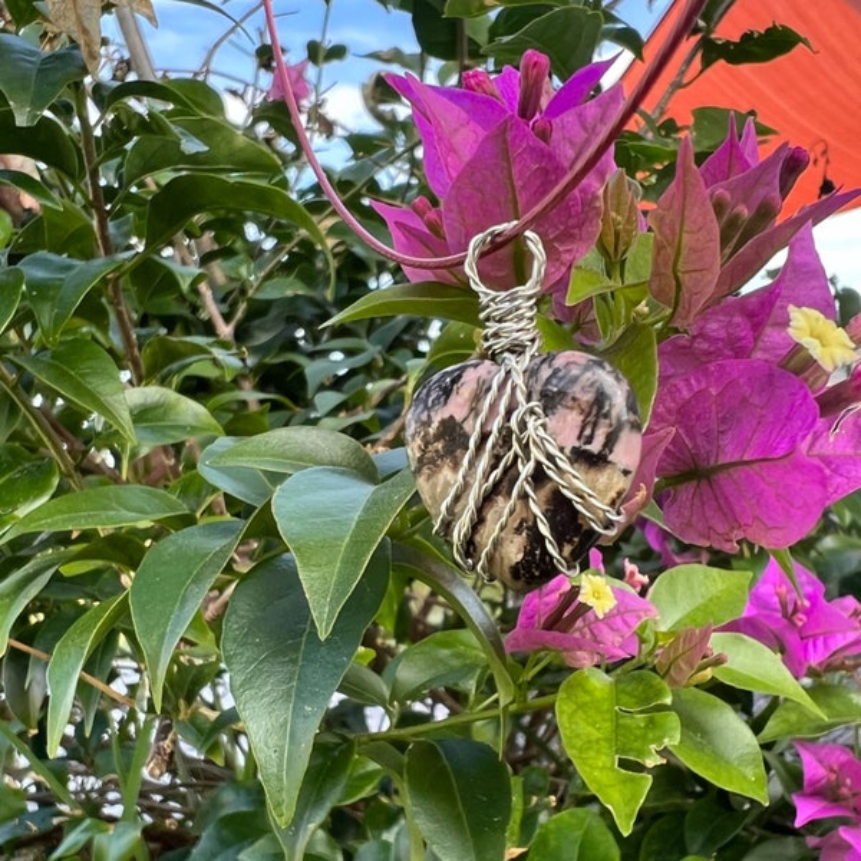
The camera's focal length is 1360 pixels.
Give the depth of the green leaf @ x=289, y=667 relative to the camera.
Depth: 7.8 inches.

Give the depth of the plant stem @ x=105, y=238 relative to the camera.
Depth: 12.1 inches.

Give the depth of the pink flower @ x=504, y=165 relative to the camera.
Depth: 7.7 inches.

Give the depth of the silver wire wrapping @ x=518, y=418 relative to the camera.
Depth: 6.9 inches.

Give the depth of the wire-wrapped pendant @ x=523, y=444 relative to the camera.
Depth: 6.9 inches.

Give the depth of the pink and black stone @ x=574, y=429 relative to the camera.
Depth: 6.9 inches.

